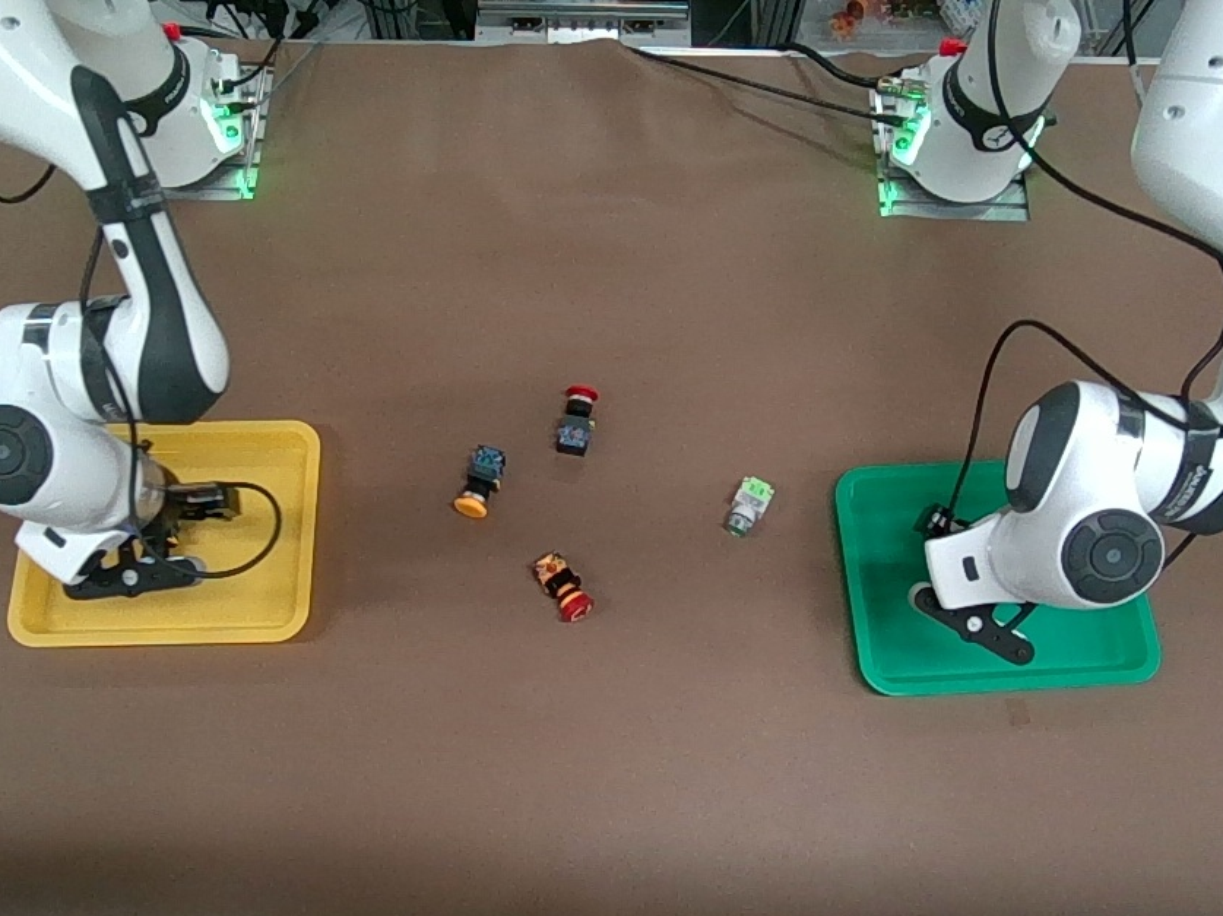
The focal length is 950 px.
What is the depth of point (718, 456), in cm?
113.6
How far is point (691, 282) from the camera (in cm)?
121.1
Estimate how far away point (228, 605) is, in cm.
107.4
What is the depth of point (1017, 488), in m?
0.738
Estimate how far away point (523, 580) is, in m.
1.085
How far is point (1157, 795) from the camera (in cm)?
101.2
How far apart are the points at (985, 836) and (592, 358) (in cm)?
69.3
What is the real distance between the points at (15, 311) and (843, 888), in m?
0.922
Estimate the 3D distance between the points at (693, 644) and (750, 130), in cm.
71.0
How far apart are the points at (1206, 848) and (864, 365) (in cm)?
63.9
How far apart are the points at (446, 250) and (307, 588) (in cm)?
47.3
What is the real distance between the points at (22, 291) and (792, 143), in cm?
101.9
